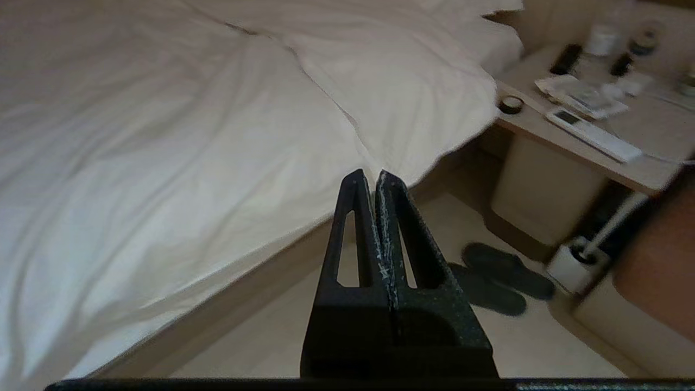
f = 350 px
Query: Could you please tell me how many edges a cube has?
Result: A cube has twelve edges.
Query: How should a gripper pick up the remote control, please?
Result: Gently across its narrow width, avoiding the buttons.
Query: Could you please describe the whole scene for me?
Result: A black two-fingered gripper points into a dimly lit room, beside a bed with rumpled white bedding. To the right is a small table holding a white remote, a roll of dark tape and other small items. Below it, on the pale floor, are a pair of dark slippers and a white container with a handle sticking out of it.
Query: What's the range from the camera to the point at column 650, row 176? Reply in plain English.
Result: Roughly 0.759 metres from the viewpoint.
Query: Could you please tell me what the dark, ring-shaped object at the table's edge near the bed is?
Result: It looks like a roll of tape.
Query: What depth does the camera see point column 622, row 222 at? Reply in plain English.
Result: Roughly 0.891 metres from the viewpoint.
Query: Is point column 65, row 59 farther from the camera than point column 240, row 170, or is it the other way around? Reply in plain English.
Result: It's point column 65, row 59.
Query: I need to know which is nearer the camera, point column 591, row 175 or point column 207, row 140. Reply in plain English.
Result: Point column 207, row 140 is nearer.
